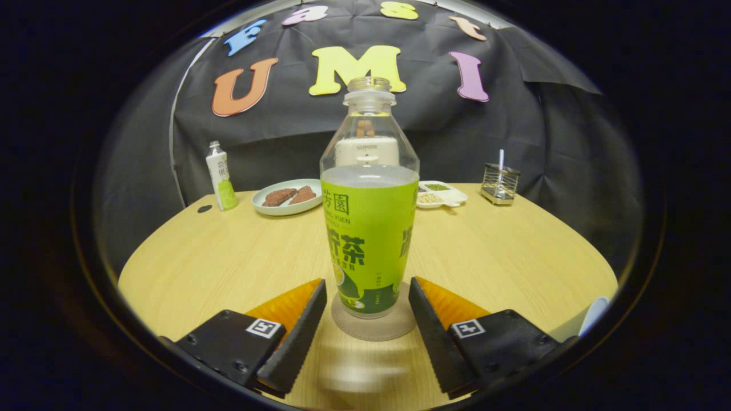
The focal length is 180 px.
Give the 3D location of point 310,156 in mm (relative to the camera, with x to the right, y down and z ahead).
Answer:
(-199, -202, 561)

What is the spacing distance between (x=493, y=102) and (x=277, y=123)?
850 millimetres

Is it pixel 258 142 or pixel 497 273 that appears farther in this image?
pixel 258 142

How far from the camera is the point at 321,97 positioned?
0.484m

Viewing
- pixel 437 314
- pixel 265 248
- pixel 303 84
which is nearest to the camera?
pixel 437 314

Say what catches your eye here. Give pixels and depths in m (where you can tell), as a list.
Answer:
- pale plate (273, 206)
- round tan coaster (373, 326): 0.137 m
- small capped bottle (220, 177): 0.339 m
- uncapped clear bottle (368, 228)
- white cup (594, 314)
- white appliance (366, 149): 0.090 m

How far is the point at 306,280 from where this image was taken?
0.643 ft

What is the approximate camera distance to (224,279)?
17.1 centimetres

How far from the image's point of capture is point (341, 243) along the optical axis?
10.8cm

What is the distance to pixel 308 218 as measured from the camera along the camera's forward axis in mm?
348

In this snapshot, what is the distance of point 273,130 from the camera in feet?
1.658

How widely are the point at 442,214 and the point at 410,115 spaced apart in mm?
408

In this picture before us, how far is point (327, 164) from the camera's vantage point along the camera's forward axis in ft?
0.320

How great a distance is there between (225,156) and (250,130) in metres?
0.223

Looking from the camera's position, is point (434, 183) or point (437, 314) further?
point (434, 183)

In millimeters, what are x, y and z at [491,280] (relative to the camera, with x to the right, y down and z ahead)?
(158, 106, 184)

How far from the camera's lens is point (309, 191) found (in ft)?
1.448

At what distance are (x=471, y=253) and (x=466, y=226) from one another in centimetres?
8.9
